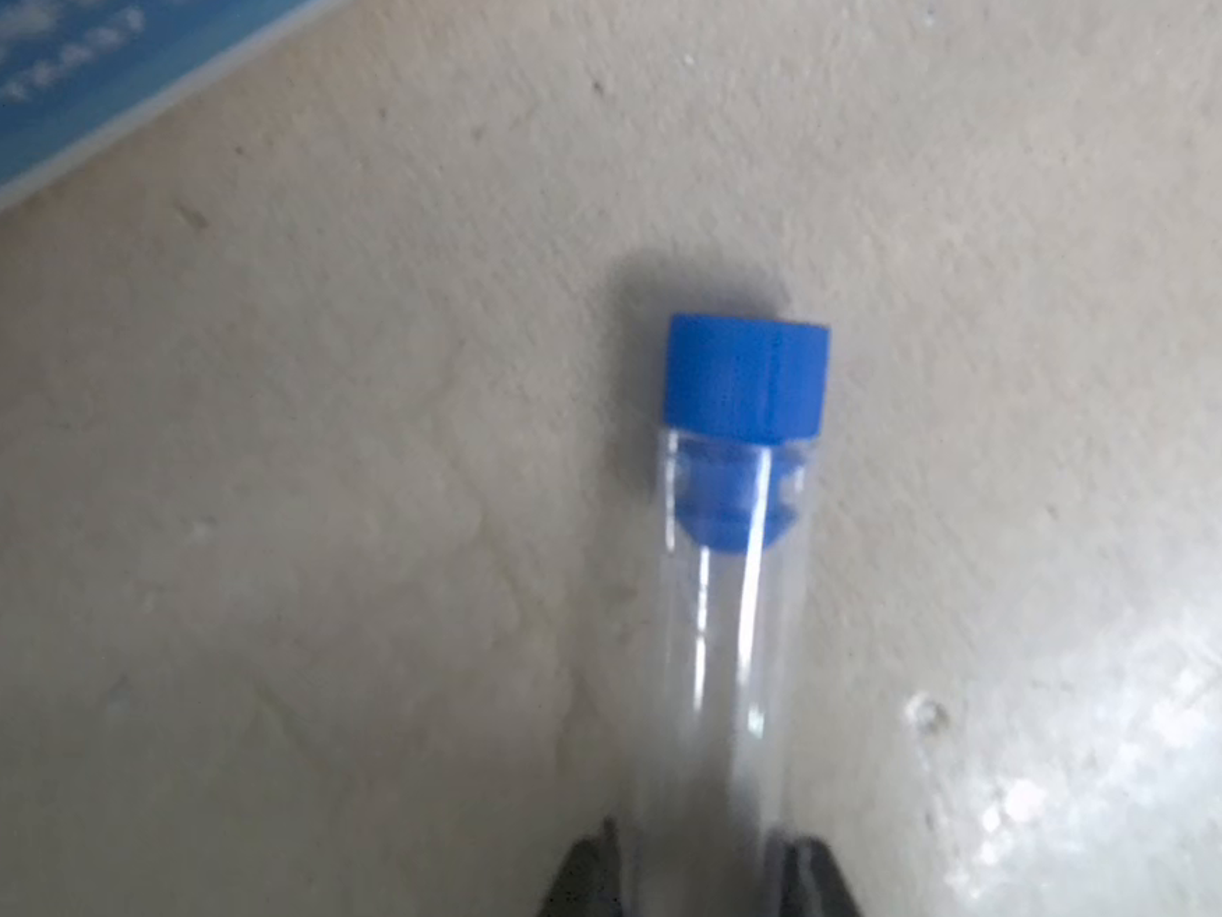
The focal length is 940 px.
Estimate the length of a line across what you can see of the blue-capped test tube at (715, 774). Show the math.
Physical size: about 1.5 cm
Edges: (642, 769), (784, 779)
Size in the image = sqrt((784 - 642)^2 + (779 - 769)^2) = 142 px
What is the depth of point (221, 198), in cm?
9.5
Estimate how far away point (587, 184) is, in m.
0.096
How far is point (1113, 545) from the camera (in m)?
0.099
